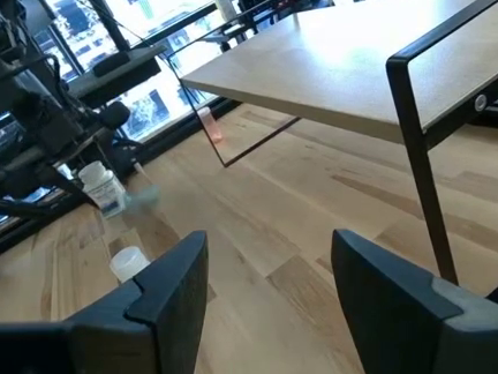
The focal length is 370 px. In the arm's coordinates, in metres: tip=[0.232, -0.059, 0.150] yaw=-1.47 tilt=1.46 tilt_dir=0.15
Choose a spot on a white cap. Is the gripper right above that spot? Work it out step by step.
White cap: pixel (129, 262)
Spot straight below the gripper: below the picture
Error right in the picture ~ -0.172 m
Error up in the picture ~ 0.184 m
Picture right, in the arm's axes = (cos(yaw), sin(yaw)) = (cos(-1.47), sin(-1.47)) = (0.101, -0.995)
Picture up, in the arm's axes = (-sin(yaw), cos(yaw)) = (0.995, 0.101)
Move = error right * picture right + error up * picture up = -0.172 * (0.101, -0.995) + 0.184 * (0.995, 0.101) = (0.166, 0.190) m
New position = tip + move = (0.232, -0.059) + (0.166, 0.190) = (0.398, 0.131) m
Length of the move = sqrt(0.166**2 + 0.190**2) = 0.252 m
Lined up (within 0.02 m)? 0.252 >= 0.02, so no
